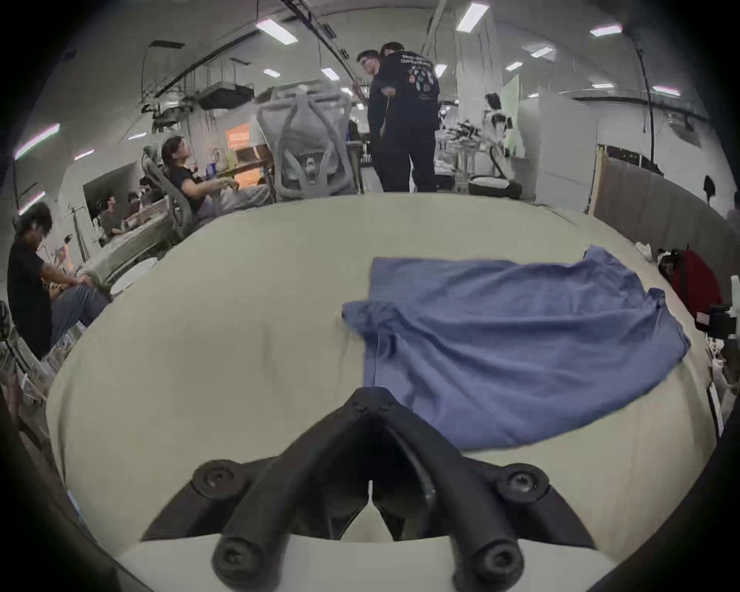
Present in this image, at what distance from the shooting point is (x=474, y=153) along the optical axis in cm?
270.9

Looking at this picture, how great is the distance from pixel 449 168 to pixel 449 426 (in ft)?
13.164

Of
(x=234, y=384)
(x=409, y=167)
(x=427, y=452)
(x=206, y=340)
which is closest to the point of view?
(x=427, y=452)

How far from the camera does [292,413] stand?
0.167 m

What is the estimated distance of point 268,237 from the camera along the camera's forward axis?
528mm

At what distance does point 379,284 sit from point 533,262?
0.304m

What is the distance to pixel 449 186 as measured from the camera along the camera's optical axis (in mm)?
3134

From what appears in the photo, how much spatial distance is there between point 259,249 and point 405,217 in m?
0.380

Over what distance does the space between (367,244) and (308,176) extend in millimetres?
886

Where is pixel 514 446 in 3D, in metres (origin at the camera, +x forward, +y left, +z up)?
(0.124, -0.115, -0.121)

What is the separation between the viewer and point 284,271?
367 mm

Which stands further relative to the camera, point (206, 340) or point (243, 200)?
point (243, 200)

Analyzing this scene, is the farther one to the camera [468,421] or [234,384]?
[234,384]

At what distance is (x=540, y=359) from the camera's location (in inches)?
7.15

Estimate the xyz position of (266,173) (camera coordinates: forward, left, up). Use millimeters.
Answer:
(1119, 645, 763)

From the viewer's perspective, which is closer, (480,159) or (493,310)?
(493,310)

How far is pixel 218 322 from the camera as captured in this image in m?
0.270

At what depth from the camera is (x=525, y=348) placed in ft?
0.642

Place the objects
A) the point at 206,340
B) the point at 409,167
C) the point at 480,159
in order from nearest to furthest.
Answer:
the point at 206,340 < the point at 409,167 < the point at 480,159

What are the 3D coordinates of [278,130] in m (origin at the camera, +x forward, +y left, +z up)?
(0.872, 0.483, 0.878)

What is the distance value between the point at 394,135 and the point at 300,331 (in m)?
1.619

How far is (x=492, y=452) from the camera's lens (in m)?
0.126

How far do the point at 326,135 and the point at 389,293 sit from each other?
1.085 m
